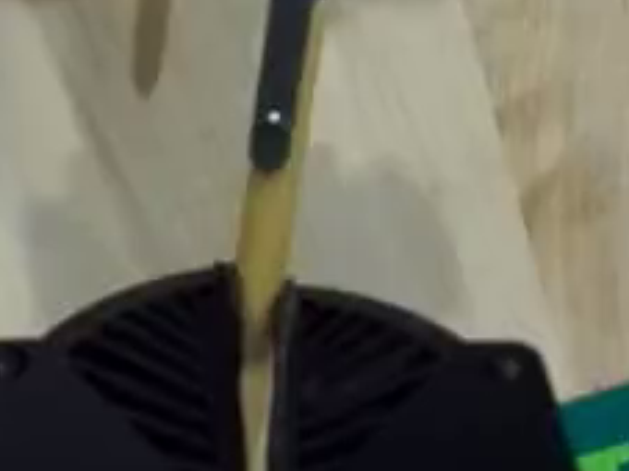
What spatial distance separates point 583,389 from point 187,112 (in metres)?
0.202

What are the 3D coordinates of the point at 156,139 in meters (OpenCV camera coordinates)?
(-0.054, -0.032, 0.340)

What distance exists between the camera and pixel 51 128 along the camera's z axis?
0.330 m

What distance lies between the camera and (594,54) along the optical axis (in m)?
0.369

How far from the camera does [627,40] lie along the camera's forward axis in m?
0.370

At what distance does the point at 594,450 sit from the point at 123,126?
0.778 ft

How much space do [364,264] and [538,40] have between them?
101 mm

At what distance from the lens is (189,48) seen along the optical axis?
13.06 inches

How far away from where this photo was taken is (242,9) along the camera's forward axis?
1.088 ft

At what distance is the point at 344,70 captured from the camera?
1.141ft

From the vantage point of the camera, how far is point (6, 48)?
31.7cm

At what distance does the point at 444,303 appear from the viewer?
0.391 meters

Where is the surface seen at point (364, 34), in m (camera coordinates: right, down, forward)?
(0.017, -0.068, 0.345)

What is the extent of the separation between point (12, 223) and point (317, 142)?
108mm

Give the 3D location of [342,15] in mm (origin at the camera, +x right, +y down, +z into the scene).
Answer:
(9, -74, 340)

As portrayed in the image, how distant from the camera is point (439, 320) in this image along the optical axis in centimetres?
39.3

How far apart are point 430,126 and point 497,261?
0.062 m
